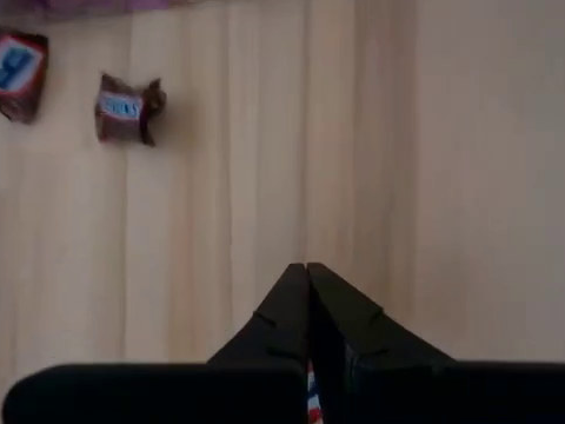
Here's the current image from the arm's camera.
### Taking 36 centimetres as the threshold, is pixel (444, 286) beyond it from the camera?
Nope

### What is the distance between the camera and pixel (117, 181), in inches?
The camera is separated from pixel (117, 181) by 7.7 inches.

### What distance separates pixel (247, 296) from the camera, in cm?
Pixel (247, 296) is at a depth of 18.1 centimetres.

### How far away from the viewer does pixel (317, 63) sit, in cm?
Looking through the camera, pixel (317, 63) is about 18.1 centimetres away.

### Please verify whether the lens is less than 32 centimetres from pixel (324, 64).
Yep

